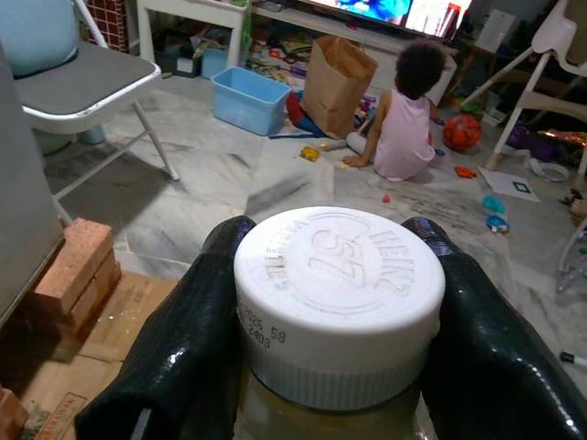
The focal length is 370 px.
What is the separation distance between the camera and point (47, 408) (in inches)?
28.43

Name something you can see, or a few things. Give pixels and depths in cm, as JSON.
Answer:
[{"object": "white-capped jar", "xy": [338, 292], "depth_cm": 5.9}]

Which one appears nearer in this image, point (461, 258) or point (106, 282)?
point (461, 258)

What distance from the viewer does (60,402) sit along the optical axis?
0.733 meters

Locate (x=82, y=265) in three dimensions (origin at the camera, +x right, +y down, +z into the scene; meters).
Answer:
(-0.433, 0.103, 0.753)

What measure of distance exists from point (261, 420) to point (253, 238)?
0.033 m

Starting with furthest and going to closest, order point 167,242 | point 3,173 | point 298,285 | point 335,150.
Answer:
point 335,150
point 167,242
point 3,173
point 298,285

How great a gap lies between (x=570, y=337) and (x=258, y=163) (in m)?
1.184

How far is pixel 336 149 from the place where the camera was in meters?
1.615

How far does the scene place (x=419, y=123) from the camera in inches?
55.51

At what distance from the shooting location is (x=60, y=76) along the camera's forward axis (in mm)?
858

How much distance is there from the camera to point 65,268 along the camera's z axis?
74.0 cm

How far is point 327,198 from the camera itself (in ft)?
4.476

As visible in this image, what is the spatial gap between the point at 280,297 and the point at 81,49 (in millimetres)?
1145

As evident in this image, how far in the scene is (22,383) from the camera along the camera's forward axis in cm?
74.4

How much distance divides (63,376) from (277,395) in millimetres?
903

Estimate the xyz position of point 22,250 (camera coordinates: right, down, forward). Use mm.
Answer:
(-478, 63, 648)

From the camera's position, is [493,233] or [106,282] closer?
[106,282]
